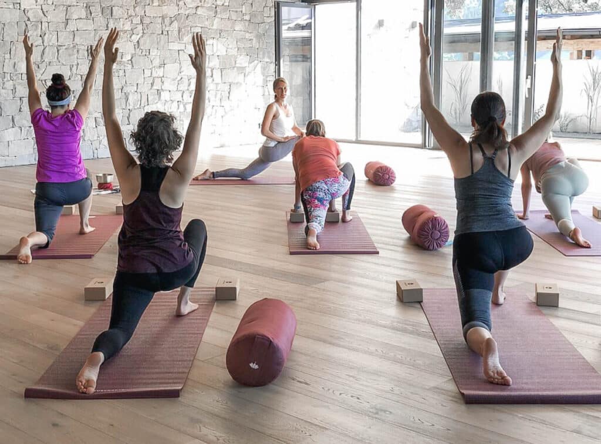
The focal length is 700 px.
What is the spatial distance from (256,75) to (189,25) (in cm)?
143

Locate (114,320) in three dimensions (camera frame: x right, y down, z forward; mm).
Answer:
(-684, 363, 2551)

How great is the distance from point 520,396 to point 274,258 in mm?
2084

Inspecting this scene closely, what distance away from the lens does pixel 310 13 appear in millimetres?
10984

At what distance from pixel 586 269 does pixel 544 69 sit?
9083 mm

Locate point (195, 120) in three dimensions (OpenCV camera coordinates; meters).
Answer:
(-0.37, -0.36, 2.46)

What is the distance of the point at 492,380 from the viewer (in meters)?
2.34

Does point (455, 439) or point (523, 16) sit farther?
point (523, 16)

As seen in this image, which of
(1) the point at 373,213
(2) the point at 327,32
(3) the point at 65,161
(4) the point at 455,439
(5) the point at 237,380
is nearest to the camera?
(4) the point at 455,439

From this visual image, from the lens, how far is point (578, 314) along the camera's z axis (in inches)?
122

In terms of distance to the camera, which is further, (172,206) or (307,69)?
(307,69)

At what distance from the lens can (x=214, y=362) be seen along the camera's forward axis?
8.55 ft

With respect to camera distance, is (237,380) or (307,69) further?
(307,69)

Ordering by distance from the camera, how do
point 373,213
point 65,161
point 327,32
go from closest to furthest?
point 65,161
point 373,213
point 327,32

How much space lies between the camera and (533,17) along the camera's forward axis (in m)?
8.55

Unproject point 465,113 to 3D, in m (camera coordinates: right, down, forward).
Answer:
(2.30, -1.51, 9.67)

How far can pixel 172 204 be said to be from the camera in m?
2.53

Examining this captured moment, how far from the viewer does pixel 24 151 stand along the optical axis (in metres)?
8.51

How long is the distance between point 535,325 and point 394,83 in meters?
8.02

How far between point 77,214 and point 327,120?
6623 millimetres

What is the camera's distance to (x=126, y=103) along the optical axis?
934cm

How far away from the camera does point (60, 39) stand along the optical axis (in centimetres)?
853

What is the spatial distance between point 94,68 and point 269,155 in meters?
3.21
